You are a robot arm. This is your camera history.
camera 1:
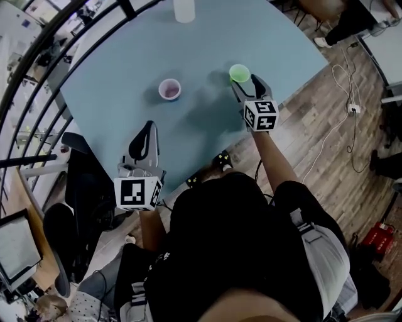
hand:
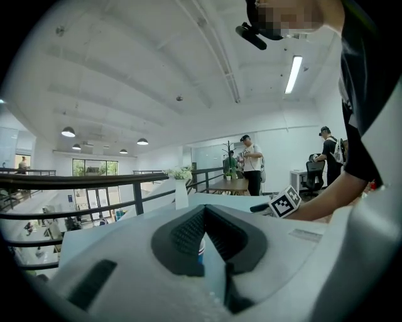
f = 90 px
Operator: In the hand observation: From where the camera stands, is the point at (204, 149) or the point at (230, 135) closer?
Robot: the point at (230, 135)
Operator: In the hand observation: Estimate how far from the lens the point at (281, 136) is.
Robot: 2.82 meters
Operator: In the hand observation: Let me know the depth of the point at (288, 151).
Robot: 2.72 meters
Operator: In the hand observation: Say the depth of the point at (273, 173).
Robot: 2.97 meters
